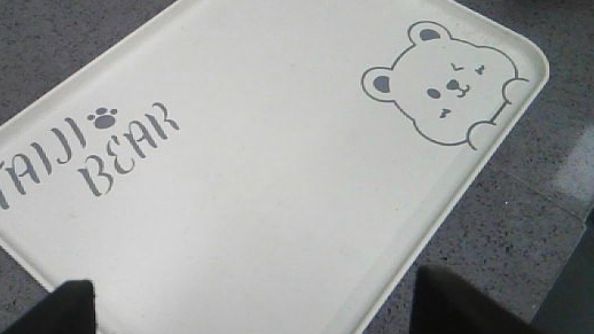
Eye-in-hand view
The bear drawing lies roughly 36 cm from the fingertips.
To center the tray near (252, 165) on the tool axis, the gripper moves 1 cm to the right and 7 cm down.
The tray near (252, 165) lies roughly 27 cm from the fingertips.
